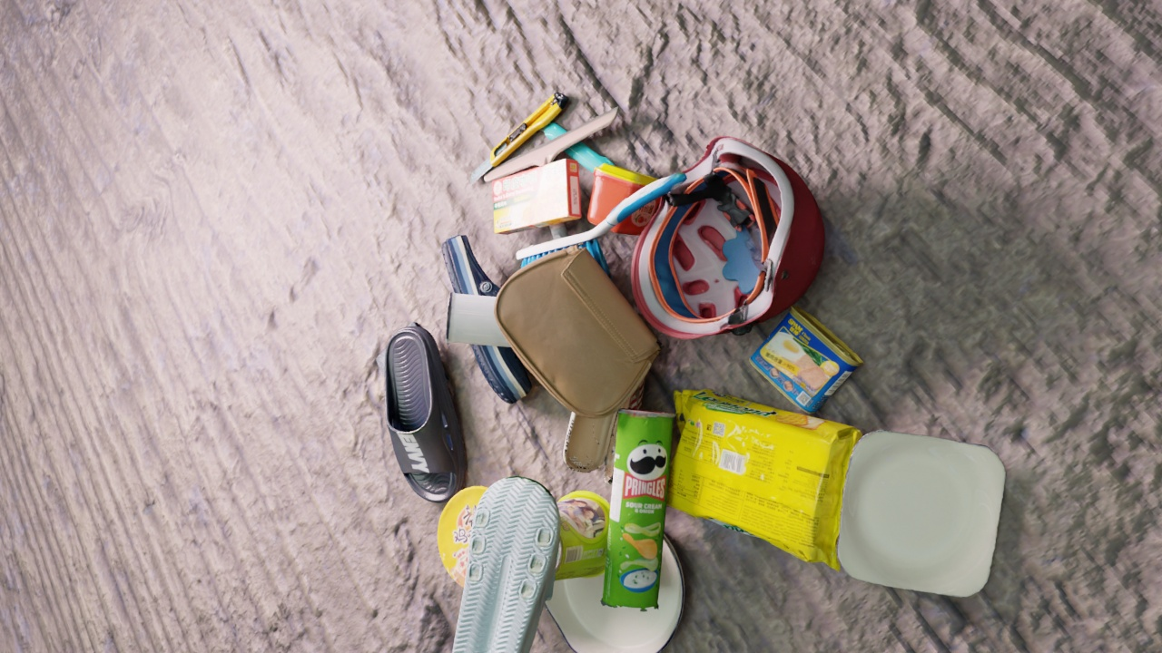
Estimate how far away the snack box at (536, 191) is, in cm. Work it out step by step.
Edge pixels: (493, 204), (580, 187)
True span across the line of sight ≈ 12.2 cm
Span in pixels = √((580 − 493)² + (204 − 187)²) = 89 px
Focal length ≈ 830 px
Depth = focal length × true span ÷ span in pixels = 830 × 12.2 ÷ 89 = 113.8 cm
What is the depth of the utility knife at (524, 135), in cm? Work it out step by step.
Edge pixels: (469, 181), (566, 95)
True span across the line of sight ≈ 18.9 cm
Span in pixels = √((566 − 469)² + (181 − 95)²) = 130 px
Depth = focal length × true span ÷ span in pixels = 830 × 18.9 ÷ 130 = 120.7 cm
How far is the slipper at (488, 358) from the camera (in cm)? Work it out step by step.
Edge pixels: (456, 235), (514, 403)
True span across the line of sight ≈ 25.1 cm
Span in pixels = √((514 − 456)² + (403 − 235)²) = 178 px
Depth = focal length × true span ÷ span in pixels = 830 × 25.1 ÷ 178 = 117.0 cm
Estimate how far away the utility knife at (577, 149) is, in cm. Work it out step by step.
Edge pixels: (545, 127), (600, 166)
True span across the line of sight ≈ 9.6 cm
Span in pixels = √((600 − 545)² + (166 − 127)²) = 67 px
Depth = focal length × true span ÷ span in pixels = 830 × 9.6 ÷ 67 = 118.9 cm
